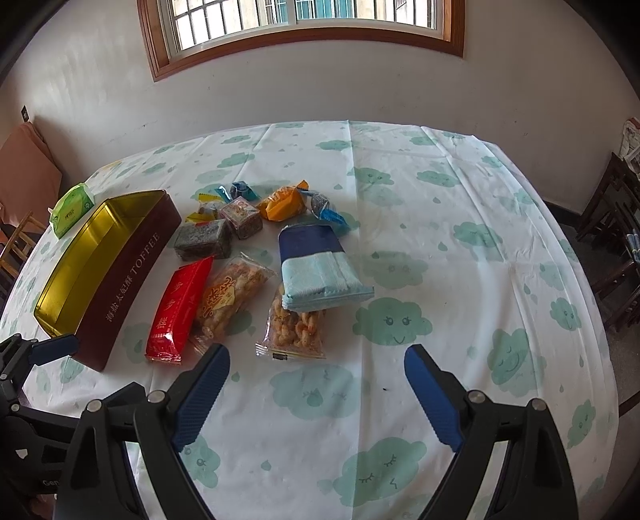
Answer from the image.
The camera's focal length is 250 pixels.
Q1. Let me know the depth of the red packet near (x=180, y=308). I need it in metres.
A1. 0.184 m

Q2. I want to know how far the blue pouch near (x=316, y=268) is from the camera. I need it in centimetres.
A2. 18.1 cm

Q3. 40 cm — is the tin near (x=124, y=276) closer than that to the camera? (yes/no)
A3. yes

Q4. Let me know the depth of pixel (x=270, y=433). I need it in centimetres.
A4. 14.9 cm

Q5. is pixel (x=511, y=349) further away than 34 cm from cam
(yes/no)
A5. no

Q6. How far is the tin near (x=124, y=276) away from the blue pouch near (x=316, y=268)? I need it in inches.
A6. 8.2 in

